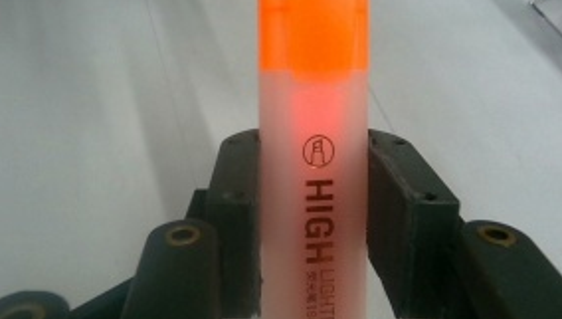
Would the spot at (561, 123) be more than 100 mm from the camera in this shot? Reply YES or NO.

YES

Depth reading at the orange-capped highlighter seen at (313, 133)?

90 mm

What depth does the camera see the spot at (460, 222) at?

75 mm

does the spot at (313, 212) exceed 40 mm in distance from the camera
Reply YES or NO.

YES

